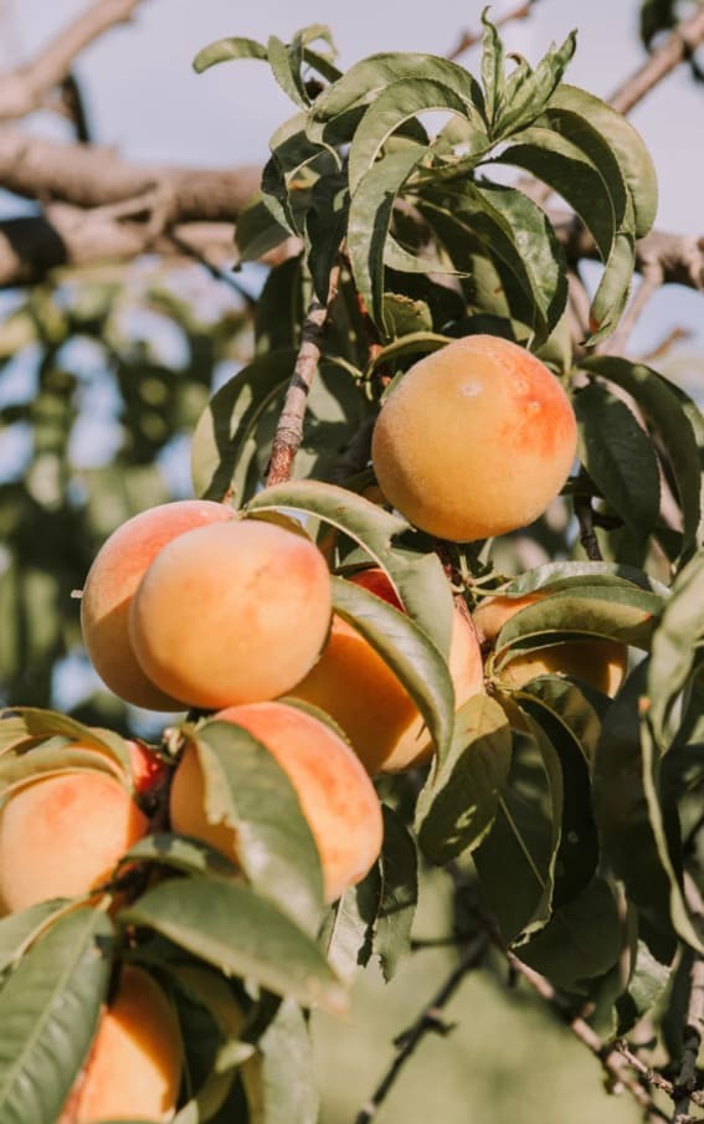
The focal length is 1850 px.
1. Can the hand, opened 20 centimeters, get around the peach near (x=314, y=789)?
Yes
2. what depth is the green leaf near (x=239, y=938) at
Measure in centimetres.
52.6 centimeters
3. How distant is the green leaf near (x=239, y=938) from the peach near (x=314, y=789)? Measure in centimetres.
7.4 centimeters
